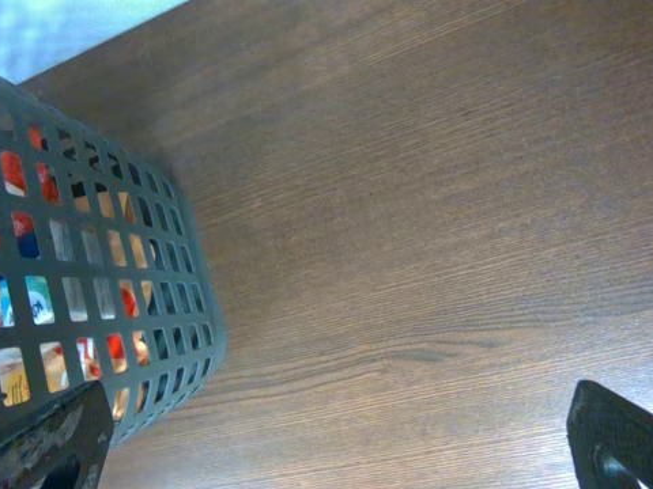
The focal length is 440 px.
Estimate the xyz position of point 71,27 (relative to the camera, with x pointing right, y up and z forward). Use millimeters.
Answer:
(-270, 230, 475)

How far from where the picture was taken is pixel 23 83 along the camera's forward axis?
535 millimetres

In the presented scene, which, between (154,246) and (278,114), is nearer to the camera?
(154,246)

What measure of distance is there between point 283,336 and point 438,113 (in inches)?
9.70

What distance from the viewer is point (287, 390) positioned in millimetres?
407

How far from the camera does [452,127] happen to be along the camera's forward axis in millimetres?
382

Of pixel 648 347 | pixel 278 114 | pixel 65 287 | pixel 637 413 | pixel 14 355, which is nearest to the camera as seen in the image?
pixel 637 413

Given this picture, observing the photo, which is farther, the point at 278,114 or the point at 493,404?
the point at 278,114

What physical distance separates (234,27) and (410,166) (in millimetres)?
237

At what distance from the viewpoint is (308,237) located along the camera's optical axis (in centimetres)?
41.3

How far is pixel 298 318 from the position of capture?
0.41 metres

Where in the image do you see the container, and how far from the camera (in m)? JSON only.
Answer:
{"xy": [172, 272], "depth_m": 0.366}

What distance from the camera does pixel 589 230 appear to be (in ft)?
1.13

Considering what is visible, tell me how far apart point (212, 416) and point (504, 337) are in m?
0.28

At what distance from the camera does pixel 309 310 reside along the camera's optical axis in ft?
1.34

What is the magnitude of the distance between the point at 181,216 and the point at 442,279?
249mm

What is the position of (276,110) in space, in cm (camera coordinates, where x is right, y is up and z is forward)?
(-4.8, 13.1, 43.3)

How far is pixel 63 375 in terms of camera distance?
22.2 centimetres
